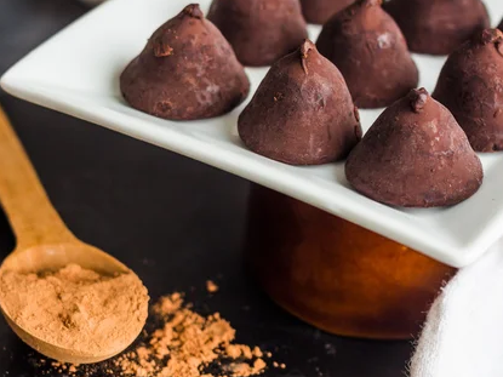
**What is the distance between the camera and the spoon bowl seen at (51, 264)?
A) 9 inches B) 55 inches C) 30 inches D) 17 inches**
D

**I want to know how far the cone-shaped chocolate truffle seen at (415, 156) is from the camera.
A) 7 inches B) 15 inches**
B

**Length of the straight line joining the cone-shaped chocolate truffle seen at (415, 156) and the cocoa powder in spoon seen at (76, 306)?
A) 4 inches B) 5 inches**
A

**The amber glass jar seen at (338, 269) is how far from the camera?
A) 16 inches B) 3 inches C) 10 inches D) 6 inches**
A

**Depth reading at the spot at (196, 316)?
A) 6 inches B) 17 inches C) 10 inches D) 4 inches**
B

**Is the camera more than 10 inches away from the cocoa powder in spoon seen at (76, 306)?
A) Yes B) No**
A

